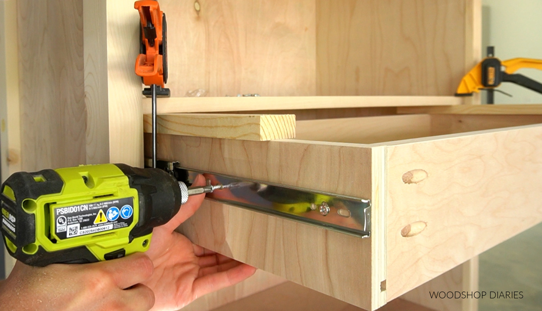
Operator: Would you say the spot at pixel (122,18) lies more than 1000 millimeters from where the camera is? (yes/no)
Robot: No.
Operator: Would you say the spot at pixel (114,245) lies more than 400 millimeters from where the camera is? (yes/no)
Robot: Yes.
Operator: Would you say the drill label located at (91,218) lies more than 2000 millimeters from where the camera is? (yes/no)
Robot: No.
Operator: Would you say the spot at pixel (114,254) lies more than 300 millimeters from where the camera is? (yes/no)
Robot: Yes.
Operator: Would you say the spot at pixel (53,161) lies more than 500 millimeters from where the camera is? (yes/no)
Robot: Yes.
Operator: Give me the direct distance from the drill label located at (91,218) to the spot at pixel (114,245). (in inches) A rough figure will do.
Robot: 2
